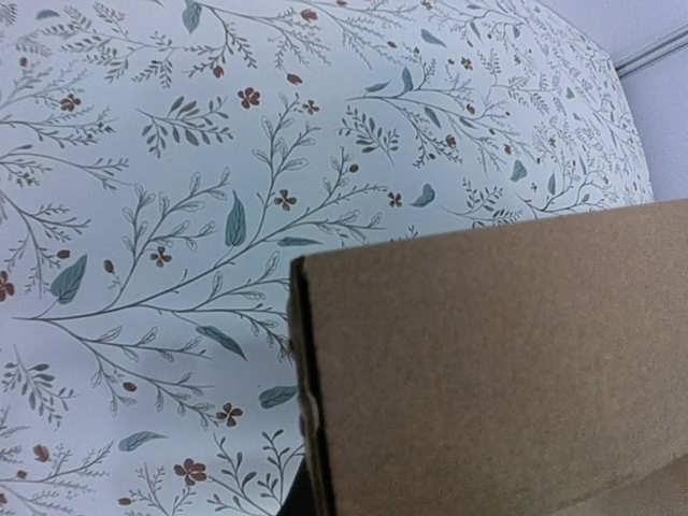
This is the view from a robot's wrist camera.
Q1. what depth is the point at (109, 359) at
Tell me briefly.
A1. Close to 0.179 m.

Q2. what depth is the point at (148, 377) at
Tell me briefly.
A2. Close to 0.186 m.

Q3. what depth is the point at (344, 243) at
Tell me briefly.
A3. Close to 0.248 m.

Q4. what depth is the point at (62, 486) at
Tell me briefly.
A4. Close to 0.149 m.

